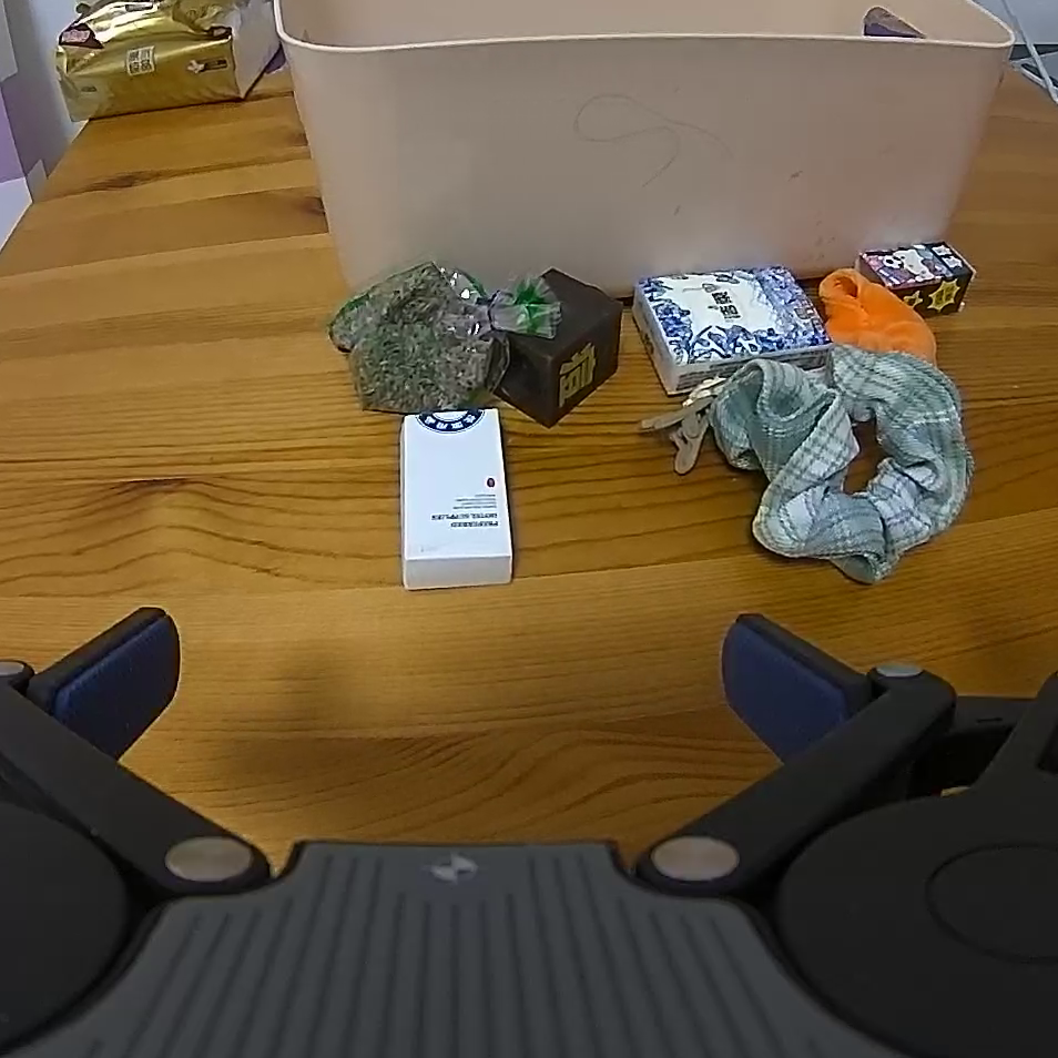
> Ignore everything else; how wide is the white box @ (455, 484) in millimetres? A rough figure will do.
Probably around 30 millimeters.
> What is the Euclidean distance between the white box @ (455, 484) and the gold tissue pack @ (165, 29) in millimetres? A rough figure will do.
Roughly 404 millimeters in a straight line.
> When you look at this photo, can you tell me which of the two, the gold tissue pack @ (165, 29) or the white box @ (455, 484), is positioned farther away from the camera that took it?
Farther: the gold tissue pack
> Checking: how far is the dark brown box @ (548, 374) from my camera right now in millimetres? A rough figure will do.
About 259 millimeters from the camera.
